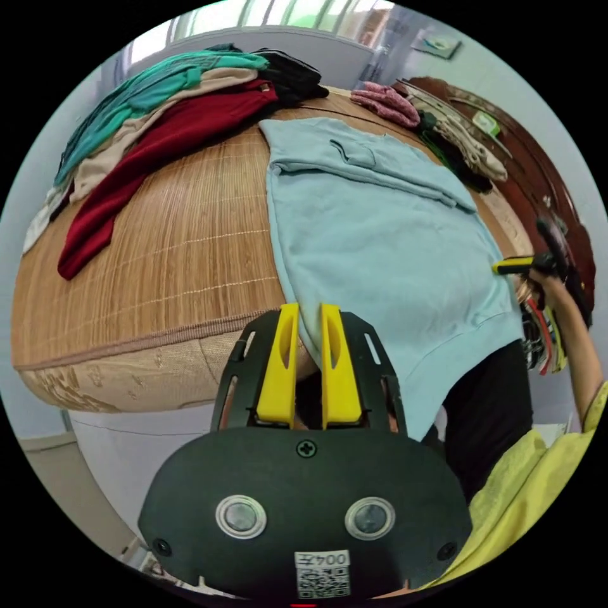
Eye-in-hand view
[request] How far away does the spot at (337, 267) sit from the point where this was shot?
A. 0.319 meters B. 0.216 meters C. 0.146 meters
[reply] B
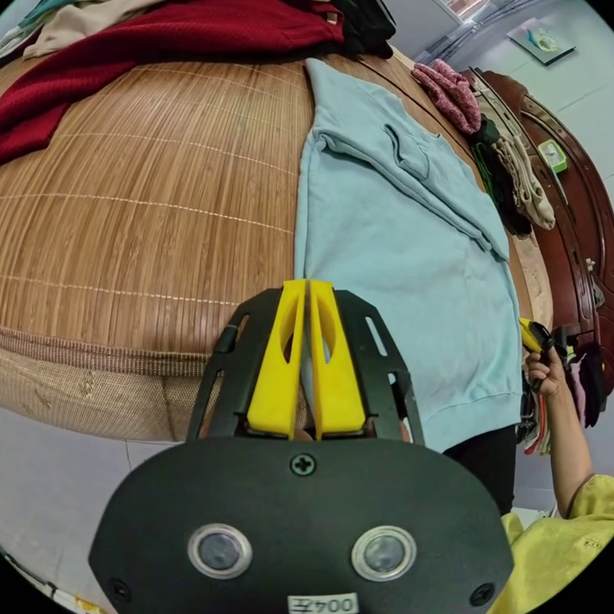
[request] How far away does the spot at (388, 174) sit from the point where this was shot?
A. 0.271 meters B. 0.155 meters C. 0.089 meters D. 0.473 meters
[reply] A
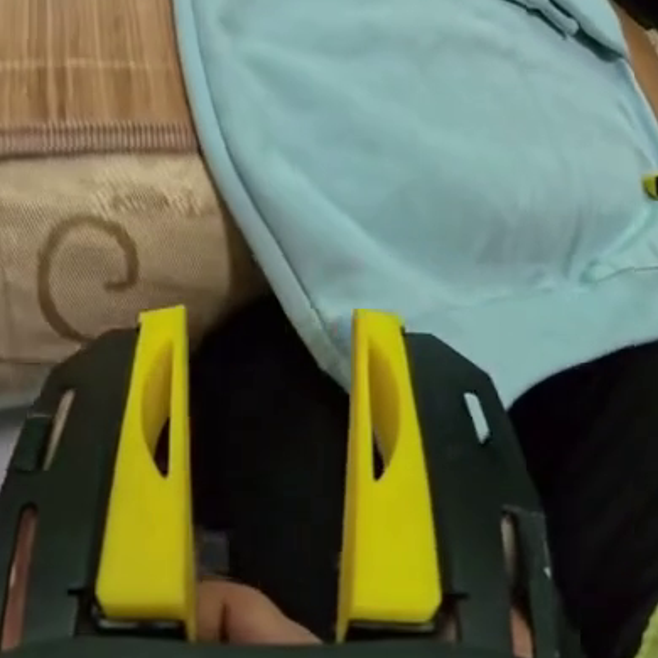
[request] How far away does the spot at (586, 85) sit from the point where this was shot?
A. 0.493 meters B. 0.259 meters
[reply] A
